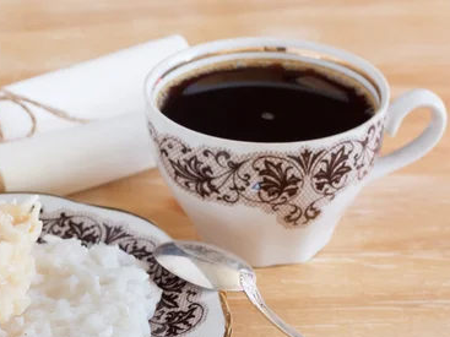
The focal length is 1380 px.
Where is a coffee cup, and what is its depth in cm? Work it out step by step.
Position in the image: (270, 168)
Endpoints: (157, 161), (444, 129)
Apparent span = √((444 - 157)² + (161 - 129)²) = 289 px
Physical span ≈ 9.9 cm
Distance = focal length × physical span / apparent span = 1380 × 9.9 / 289 = 47.3 cm
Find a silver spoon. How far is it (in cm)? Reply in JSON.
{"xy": [244, 281], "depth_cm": 45.6}
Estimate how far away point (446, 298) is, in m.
0.466
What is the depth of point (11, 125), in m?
0.550
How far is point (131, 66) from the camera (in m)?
0.580
